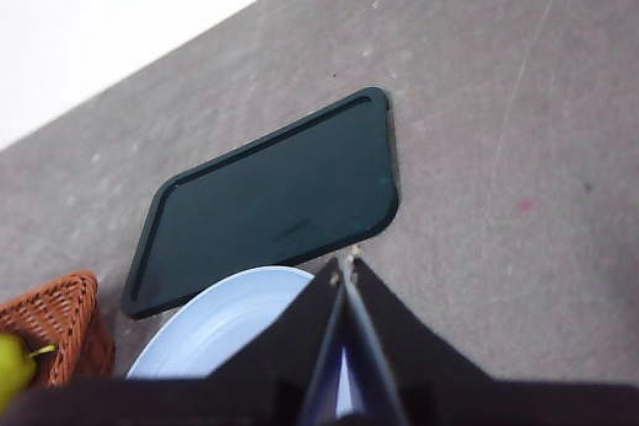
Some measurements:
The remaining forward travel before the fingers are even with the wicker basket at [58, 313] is 286 mm.
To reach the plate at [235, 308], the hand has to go left.
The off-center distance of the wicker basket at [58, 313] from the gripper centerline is 241 mm to the left.
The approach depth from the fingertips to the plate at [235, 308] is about 234 mm.
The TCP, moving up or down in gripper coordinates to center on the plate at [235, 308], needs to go 171 mm down.
